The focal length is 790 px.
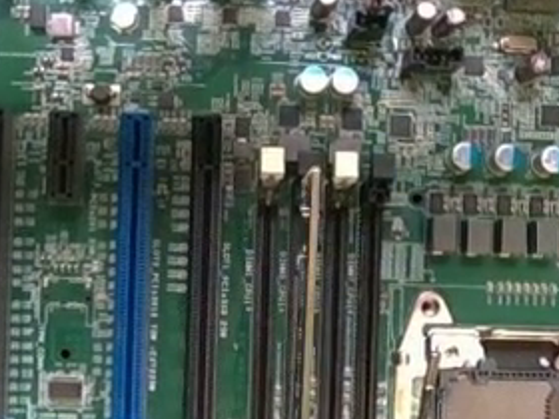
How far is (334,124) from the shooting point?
239mm

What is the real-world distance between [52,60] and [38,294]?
2.73 inches

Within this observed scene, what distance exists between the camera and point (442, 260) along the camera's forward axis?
23.9cm

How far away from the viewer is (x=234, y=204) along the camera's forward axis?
9.23 inches

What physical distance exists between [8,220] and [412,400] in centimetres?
13.1

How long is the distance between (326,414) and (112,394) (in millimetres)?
63

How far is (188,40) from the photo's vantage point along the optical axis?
9.36 inches

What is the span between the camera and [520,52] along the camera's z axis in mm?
247

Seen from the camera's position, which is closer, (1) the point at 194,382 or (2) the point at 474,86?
(1) the point at 194,382

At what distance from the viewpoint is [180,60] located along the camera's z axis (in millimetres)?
237

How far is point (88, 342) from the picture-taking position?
227 mm

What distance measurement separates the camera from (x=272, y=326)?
0.23 meters

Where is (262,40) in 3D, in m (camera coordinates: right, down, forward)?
(-0.005, -0.050, 0.240)

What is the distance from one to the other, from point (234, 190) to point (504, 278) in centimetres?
8.6

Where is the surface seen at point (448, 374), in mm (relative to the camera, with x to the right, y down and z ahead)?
(50, 49, 235)

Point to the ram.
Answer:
(308, 360)
